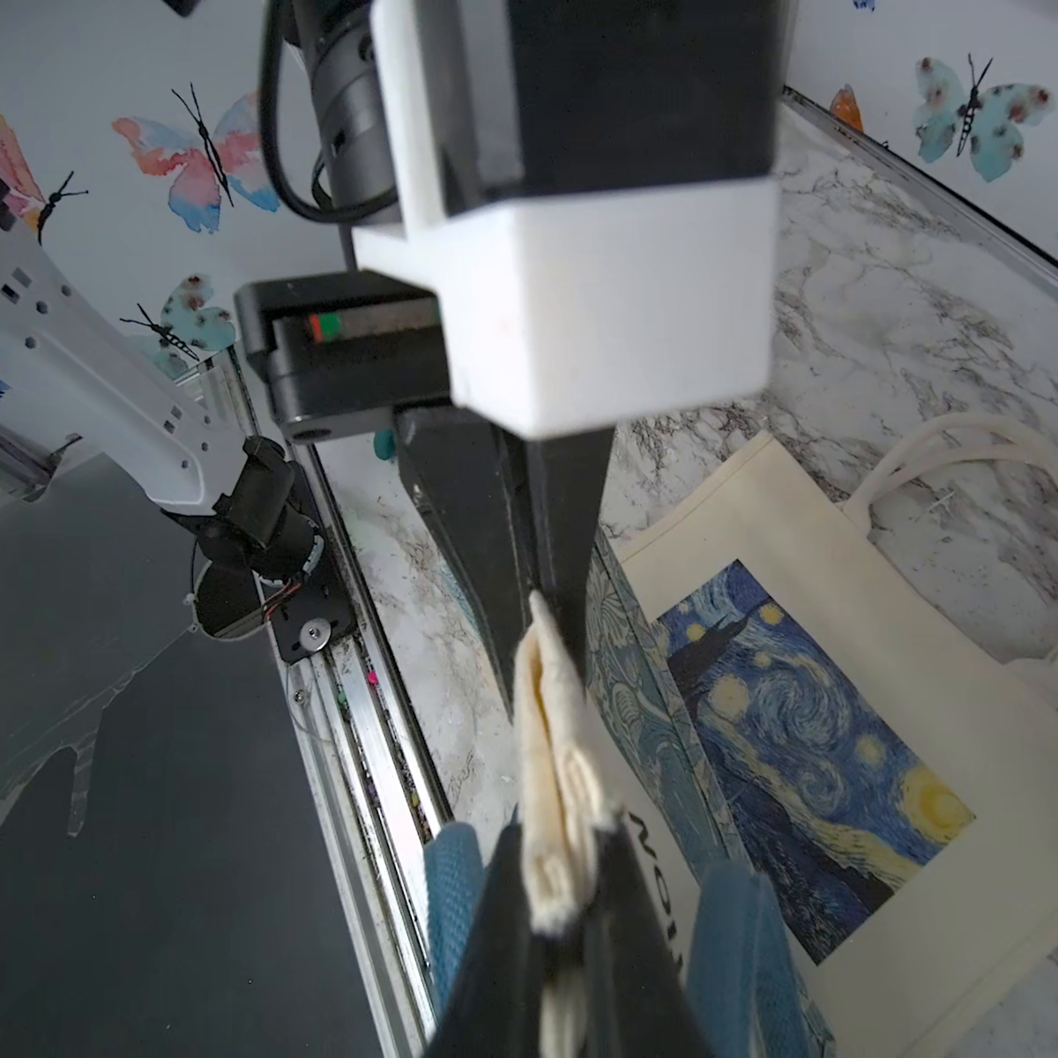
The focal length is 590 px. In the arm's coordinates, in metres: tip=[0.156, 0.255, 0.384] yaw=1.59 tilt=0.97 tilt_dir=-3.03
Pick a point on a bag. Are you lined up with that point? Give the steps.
Bag: at (551, 716)
Where the gripper would land if lowered straight down: (621, 870)
Gap right in the picture ≈ 0.000 m
Gap up in the picture ≈ 0.021 m
Picture right, in the arm's axes = (cos(yaw), sin(yaw)) = (cos(1.59), sin(1.59)) = (-0.019, 1.000)
Picture up, in the arm's axes = (-sin(yaw), cos(yaw)) = (-1.000, -0.019)
Move = gap right × picture right + gap up × picture up = 0.000 × (-0.019, 1.000) + 0.021 × (-1.000, -0.019) = (-0.021, 0.000) m
New position = tip + move = (0.156, 0.255) + (-0.021, 0.000) = (0.135, 0.255) m
Length of the move = √((-0.021)² + 0.000²) = 0.021 m
Lined up (within 0.02 m)? 0.021 ≥ 0.02, so no
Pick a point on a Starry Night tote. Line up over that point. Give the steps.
Starry Night tote: at (887, 732)
Where the gripper would land if lowered straight down: (621, 870)
Gap right in the picture ≈ 0.197 m
Gap up in the picture ≈ 0.084 m
Picture right, in the arm's axes = (cos(yaw), sin(yaw)) = (cos(1.59), sin(1.59)) = (-0.019, 1.000)
Picture up, in the arm's axes = (-sin(yaw), cos(yaw)) = (-1.000, -0.019)
Move = gap right × picture right + gap up × picture up = 0.197 × (-0.019, 1.000) + 0.084 × (-1.000, -0.019) = (-0.088, 0.195) m
New position = tip + move = (0.156, 0.255) + (-0.088, 0.195) = (0.068, 0.450) m
Length of the move = √((-0.088)² + 0.195²) = 0.214 m
Lined up before moving (within 0.02 m)? 0.214 ≥ 0.02, so no
